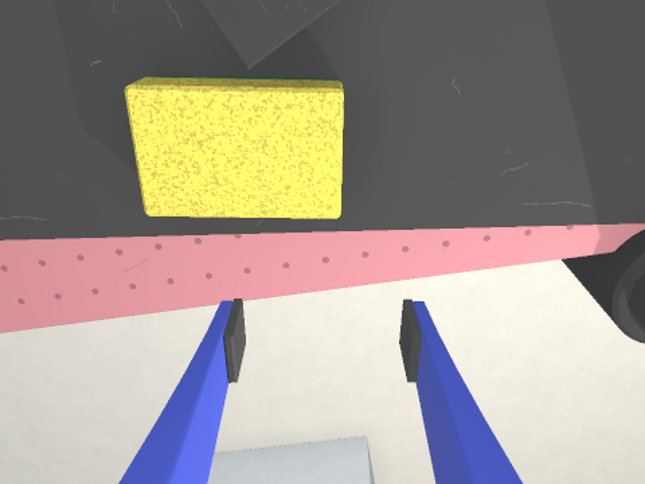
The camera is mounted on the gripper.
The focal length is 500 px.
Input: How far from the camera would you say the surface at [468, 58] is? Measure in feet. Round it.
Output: Approximately 1 foot.
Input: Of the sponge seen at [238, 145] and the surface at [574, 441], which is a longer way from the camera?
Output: That would be the surface at [574, 441].
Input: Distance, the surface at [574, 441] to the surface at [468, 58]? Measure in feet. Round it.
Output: The distance is about 5 feet.
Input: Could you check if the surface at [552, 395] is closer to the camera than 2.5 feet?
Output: nope
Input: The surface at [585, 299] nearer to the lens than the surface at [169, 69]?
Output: nope
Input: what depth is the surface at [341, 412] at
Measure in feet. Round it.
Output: It's roughly 5 feet from the lens.
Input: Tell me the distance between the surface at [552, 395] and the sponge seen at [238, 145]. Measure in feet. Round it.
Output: Roughly 5 feet in a straight line.
